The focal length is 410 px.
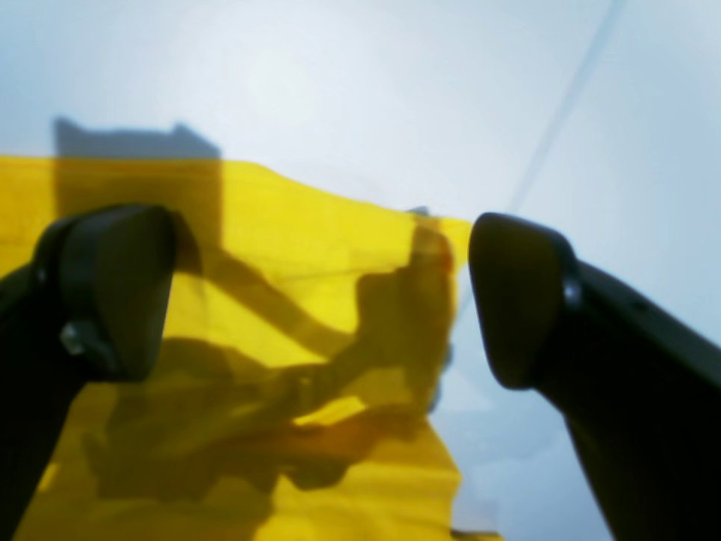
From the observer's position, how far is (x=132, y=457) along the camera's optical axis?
0.356 ft

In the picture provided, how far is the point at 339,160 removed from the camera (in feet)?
0.408

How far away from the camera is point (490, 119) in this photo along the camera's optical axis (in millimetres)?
136

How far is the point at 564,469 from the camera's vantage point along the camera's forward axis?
20.4 cm

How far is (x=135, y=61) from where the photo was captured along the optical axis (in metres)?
0.100

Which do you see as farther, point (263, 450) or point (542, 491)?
point (542, 491)

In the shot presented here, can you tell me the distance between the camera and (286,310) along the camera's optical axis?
0.361 feet

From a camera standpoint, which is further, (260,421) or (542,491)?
(542,491)

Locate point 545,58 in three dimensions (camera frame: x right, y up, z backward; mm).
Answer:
(58, 67, -136)

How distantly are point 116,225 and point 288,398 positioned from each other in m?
0.071

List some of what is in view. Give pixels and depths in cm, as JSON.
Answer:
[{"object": "sleeve", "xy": [288, 240], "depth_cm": 10.5}]

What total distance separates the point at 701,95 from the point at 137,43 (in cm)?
18.9

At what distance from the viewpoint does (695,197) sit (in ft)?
0.570

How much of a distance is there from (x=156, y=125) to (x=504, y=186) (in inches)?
4.36

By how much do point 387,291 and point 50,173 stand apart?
0.095 meters

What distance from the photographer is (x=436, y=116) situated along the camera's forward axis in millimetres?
130

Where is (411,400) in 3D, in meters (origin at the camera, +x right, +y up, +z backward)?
(0.015, -0.040, -0.129)
